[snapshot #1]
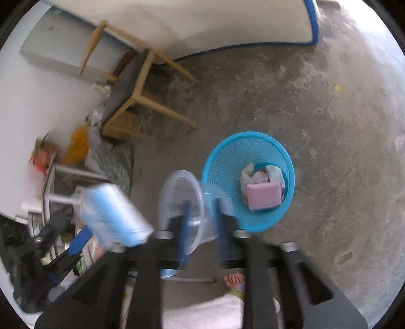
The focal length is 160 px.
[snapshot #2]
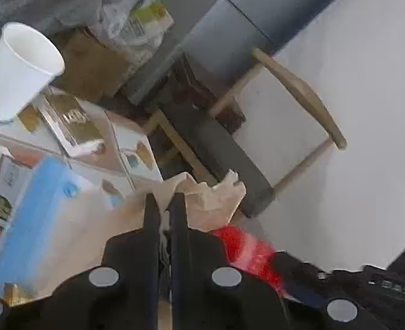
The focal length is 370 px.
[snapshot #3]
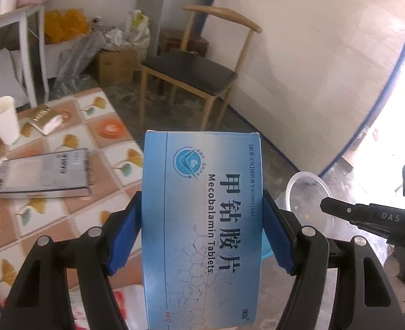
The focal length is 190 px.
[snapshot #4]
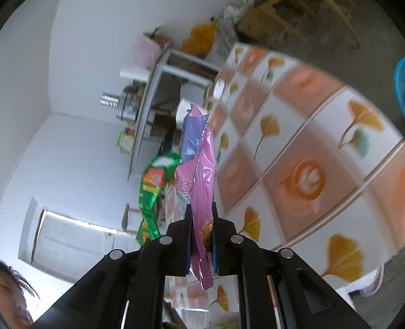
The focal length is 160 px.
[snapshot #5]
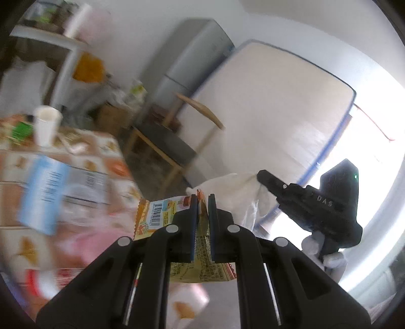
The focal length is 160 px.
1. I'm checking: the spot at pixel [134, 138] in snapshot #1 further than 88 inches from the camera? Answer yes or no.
no
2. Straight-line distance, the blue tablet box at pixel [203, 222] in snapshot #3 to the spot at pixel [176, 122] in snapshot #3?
44.8 inches
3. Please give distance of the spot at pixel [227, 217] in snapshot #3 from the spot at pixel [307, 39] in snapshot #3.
47.9 inches
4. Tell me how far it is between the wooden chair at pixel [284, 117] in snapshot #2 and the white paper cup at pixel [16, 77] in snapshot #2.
59.1 inches
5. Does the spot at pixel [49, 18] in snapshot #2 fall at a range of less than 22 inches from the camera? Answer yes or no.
no
